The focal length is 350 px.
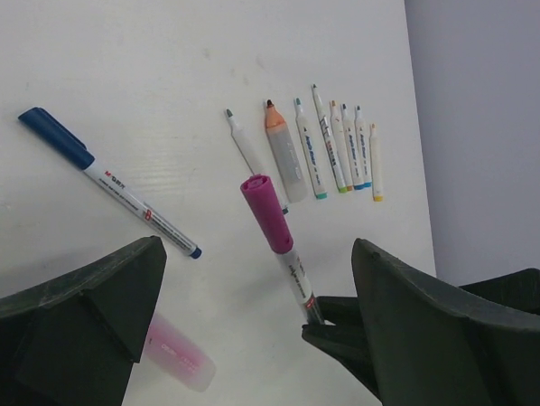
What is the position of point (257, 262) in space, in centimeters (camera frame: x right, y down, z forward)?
(-1.1, 5.4, 31.8)

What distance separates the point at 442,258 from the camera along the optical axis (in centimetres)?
73.1

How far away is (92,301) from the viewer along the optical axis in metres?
0.09

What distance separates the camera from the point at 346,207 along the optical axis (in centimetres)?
44.4

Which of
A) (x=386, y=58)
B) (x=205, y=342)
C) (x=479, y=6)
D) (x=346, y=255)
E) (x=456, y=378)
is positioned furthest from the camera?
(x=479, y=6)

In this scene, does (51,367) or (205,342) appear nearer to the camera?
(51,367)

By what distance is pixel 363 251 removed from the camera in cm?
13.4

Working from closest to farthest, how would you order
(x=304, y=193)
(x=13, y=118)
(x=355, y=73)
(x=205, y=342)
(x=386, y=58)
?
(x=13, y=118) < (x=205, y=342) < (x=304, y=193) < (x=355, y=73) < (x=386, y=58)

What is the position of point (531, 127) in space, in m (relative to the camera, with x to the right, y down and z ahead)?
(0.449, -0.130, 0.604)

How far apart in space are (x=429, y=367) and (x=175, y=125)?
0.23m

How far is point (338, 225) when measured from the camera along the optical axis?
42.6 cm

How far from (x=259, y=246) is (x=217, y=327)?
80 mm

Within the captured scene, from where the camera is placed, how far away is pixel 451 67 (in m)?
0.68

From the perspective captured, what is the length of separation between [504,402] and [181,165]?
0.24 metres

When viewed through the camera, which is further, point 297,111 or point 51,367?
point 297,111

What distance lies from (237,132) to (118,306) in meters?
0.22

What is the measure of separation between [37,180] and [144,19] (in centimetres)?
13.6

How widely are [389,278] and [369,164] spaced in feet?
1.36

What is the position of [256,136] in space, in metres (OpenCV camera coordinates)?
(-0.012, -0.062, 0.329)

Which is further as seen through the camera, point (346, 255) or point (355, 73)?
point (355, 73)

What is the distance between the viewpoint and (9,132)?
0.603ft

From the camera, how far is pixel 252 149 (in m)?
0.32

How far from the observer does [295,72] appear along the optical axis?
38.3cm
